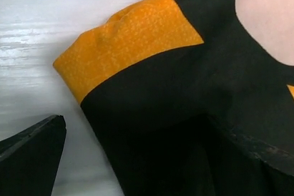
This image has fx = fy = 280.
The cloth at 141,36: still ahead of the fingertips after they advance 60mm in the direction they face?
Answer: No
